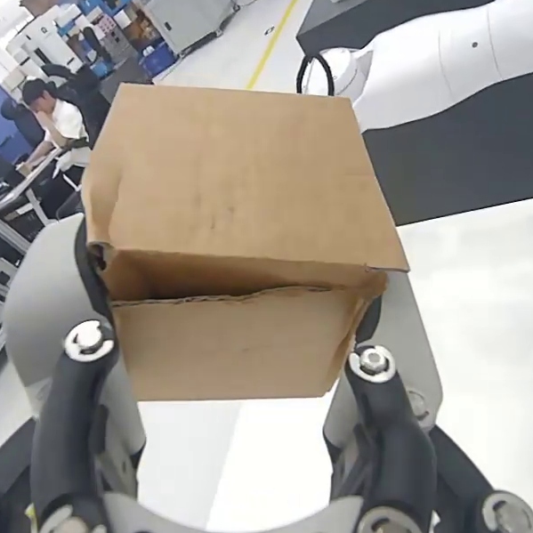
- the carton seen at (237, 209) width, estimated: 7.4 centimeters
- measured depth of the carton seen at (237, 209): 10.5 centimeters
